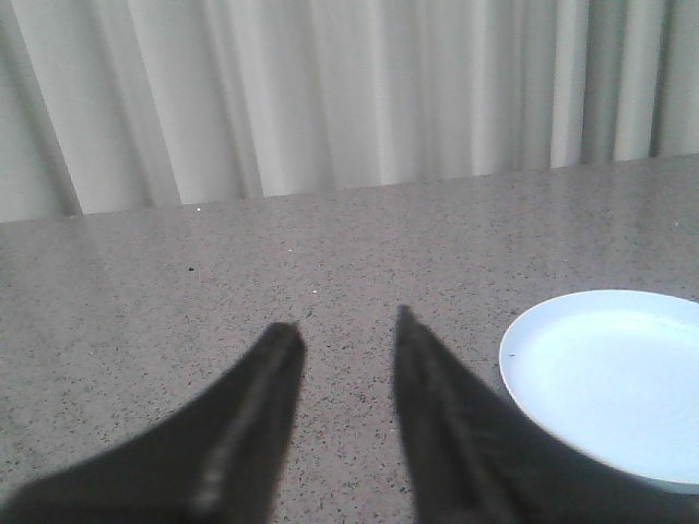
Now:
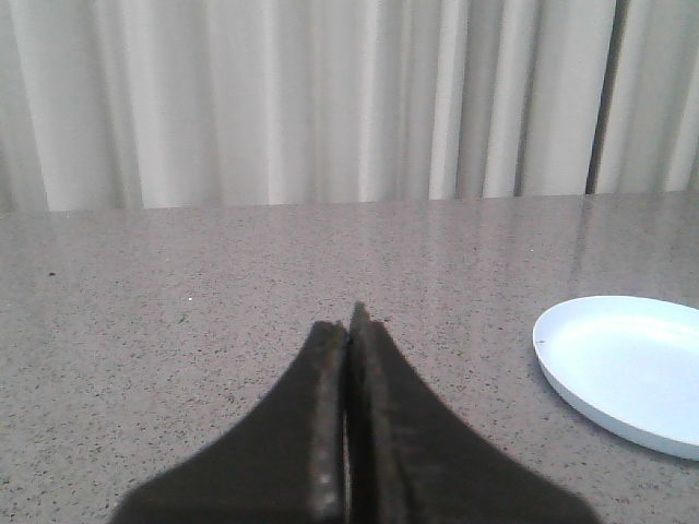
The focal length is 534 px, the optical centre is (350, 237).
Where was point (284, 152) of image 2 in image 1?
[394, 131]
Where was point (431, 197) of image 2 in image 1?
[554, 164]
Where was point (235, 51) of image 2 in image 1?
[340, 34]
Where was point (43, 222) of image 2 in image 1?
[178, 216]
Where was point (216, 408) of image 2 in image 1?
[350, 408]
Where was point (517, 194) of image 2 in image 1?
[653, 155]
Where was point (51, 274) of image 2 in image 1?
[190, 269]
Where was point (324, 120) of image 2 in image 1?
[434, 94]
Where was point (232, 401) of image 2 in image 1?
[363, 400]
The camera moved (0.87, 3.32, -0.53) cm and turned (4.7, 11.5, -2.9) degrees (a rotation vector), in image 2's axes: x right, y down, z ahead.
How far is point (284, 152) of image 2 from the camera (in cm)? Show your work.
Match in image 1: (394, 131)
Lens distortion: small
Corrected for the turn = (394, 131) rotated by (-4.7, -11.5, 2.9) degrees = (291, 175)
Disparity in y = 175 − 152 = 23 px
Pixels from centre = 175 − 237 = -62 px
Depth = (focal length × move down − pixels from centre × move ahead) ÷ disparity = (534 × 3.32 − (-62) × (-0.53)) ÷ 23 = (1772.88 − 32.86) ÷ 23 = 1740.02 ÷ 23 = 75.7 cm
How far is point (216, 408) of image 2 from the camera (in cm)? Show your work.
Match in image 1: (350, 408)
Lens distortion: small
Corrected for the turn = (350, 408) rotated by (-4.7, -11.5, 2.9) degrees = (229, 459)
Disparity in y = 459 − 408 = 51 px
Pixels from centre = 459 − 237 = 222 px
Depth = (focal length × move down − pixels from centre × move ahead) ÷ disparity = (534 × 3.32 − 222 × (-0.53)) ÷ 51 = (1772.88 − (-117.66)) ÷ 51 = 1890.54 ÷ 51 = 37.1 cm
